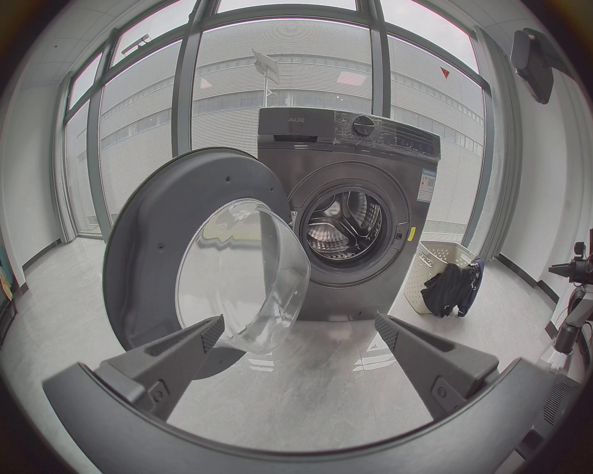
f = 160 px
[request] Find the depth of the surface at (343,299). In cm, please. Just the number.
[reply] 63.0
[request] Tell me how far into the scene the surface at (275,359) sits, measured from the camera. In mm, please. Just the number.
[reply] 533
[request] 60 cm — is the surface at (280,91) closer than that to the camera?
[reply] No.
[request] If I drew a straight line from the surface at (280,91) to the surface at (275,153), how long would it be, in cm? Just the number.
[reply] 93.6
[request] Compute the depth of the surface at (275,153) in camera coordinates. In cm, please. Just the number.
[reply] 42.0
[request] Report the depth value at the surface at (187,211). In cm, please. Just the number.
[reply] 16.7
